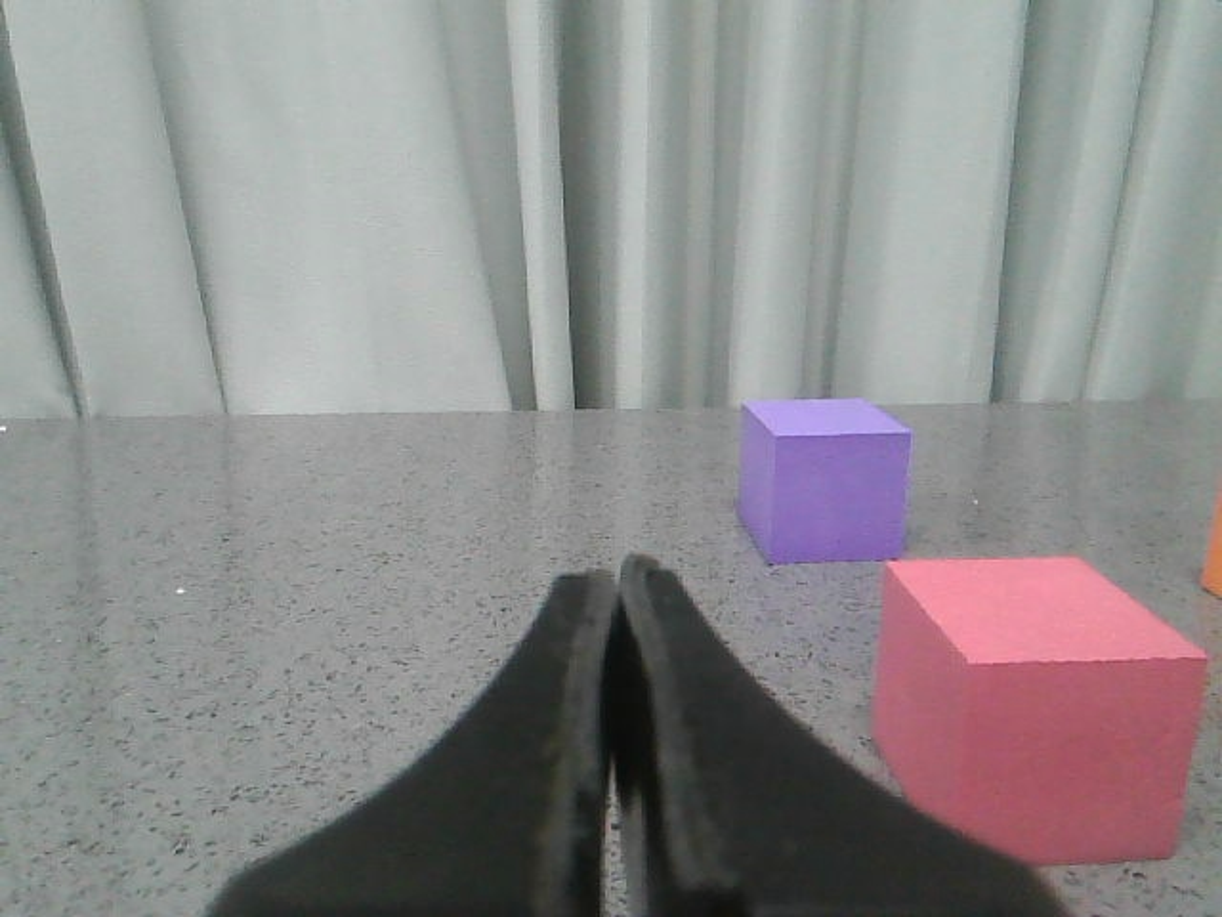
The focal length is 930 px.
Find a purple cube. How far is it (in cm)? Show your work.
Pixel: (825, 463)
Edge pixels: (739, 481), (905, 481)
Size in pixels = 905 − 739 = 166 px
Real size ≈ 7.9 cm
Distance = focal length × real size ÷ size in pixels = 930 × 7.9 ÷ 166 = 44.3 cm
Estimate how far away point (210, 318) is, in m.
0.649
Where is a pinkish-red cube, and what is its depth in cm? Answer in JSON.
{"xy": [1037, 702], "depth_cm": 22.8}
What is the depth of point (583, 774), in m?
0.076
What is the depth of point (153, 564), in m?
0.419
